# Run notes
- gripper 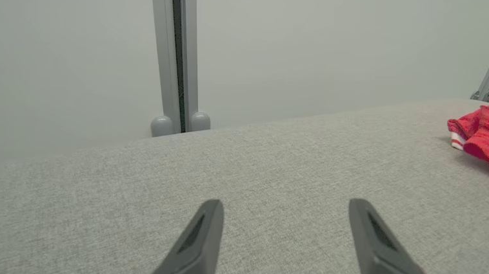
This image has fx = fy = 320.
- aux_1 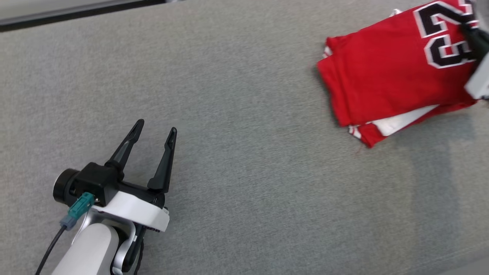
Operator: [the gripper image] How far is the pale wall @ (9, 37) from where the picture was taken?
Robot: 49.4 cm
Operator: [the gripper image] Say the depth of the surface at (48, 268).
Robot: 16.3 cm
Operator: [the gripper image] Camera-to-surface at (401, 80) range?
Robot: 84.5 cm
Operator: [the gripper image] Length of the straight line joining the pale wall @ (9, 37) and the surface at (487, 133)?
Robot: 60.6 cm
